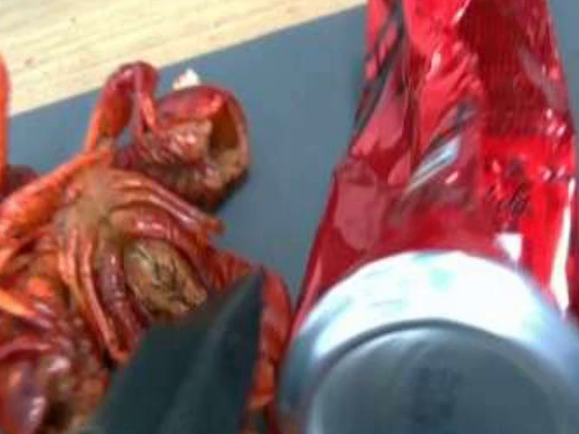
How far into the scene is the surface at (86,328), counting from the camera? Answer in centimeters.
14.9 cm.
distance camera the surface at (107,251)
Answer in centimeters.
15.5 cm.
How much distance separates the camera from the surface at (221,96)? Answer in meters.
0.193 m.
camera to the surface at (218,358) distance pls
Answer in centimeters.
9.9 cm.
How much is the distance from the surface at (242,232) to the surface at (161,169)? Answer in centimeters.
2.8 cm.
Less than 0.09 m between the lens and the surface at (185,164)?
Nope.
